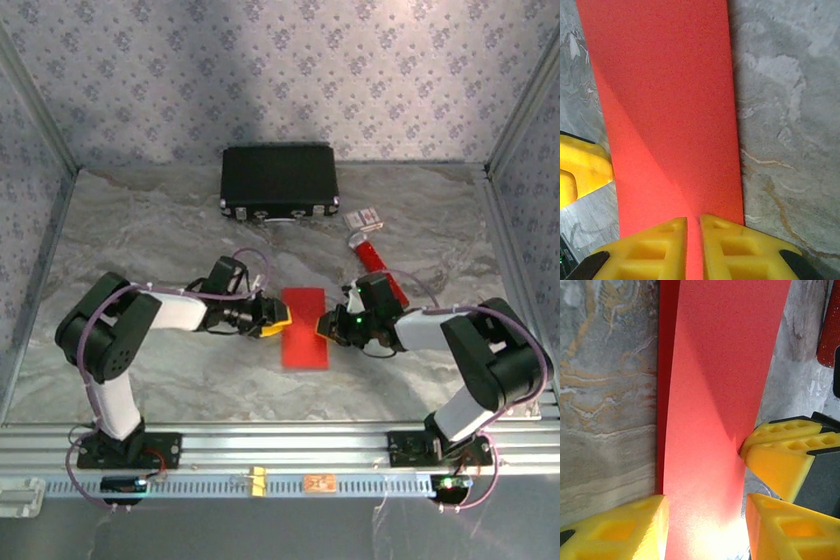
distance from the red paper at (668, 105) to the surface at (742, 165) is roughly 39 millimeters
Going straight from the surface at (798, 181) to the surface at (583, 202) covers 254 millimeters.
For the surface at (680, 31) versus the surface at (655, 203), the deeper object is the surface at (655, 203).
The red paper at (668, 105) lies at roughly 93 millimeters from the camera.
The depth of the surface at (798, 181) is 63 millimeters.
